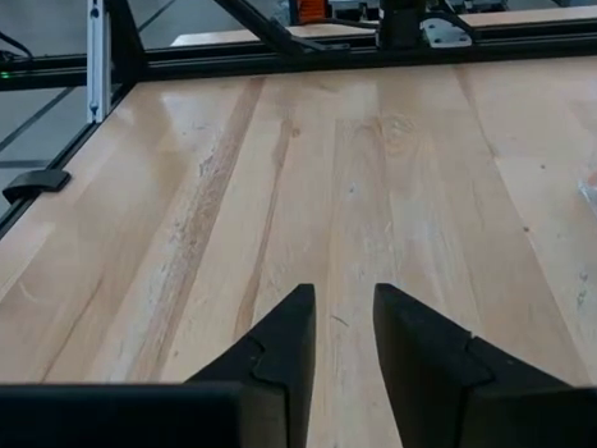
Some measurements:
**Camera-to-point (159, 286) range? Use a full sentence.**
Measured from the camera, point (159, 286) is 29cm away.

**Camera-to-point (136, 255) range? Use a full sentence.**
Measured from the camera, point (136, 255) is 32cm away.

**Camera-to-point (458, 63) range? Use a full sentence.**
Measured from the camera, point (458, 63) is 51cm away.

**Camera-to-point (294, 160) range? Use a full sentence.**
Measured from the camera, point (294, 160) is 39cm away.

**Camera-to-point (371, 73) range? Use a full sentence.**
Measured from the camera, point (371, 73) is 52cm away.

